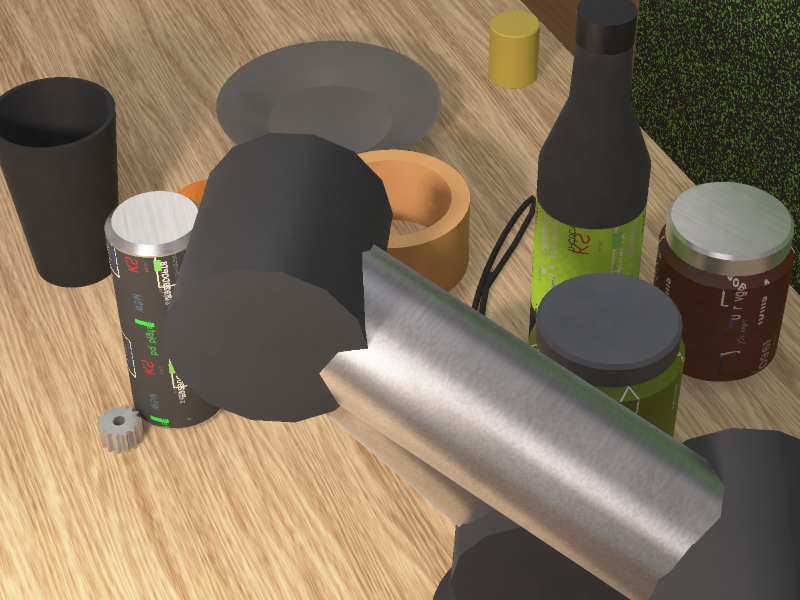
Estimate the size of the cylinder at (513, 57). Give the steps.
True size: about 5.4 cm
Edge pixels: (512, 88), (515, 11)
Apparent size = sqrt((515 - 512)^2 + (88 - 11)^2) = 77 px
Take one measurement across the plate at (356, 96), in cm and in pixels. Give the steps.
True size: about 15.3 cm
Edge pixels: (222, 87), (440, 103)
Apparent size = sqrt((440 - 222)^2 + (103 - 87)^2) = 219 px
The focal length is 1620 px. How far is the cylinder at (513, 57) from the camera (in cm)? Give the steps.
Depth = focal length * true size / apparent size = 1620 * 5.4 / 77 = 113.6 cm
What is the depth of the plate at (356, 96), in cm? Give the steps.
Depth = focal length * true size / apparent size = 1620 * 15.3 / 219 = 113.2 cm
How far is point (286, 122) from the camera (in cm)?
112.9
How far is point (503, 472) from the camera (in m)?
0.600
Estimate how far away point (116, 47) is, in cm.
121.1
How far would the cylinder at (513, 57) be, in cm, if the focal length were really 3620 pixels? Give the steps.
Depth = focal length * true size / apparent size = 3620 * 5.4 / 77 = 253.9 cm
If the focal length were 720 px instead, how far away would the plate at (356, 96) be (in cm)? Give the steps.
Depth = focal length * true size / apparent size = 720 * 15.3 / 219 = 50.3 cm
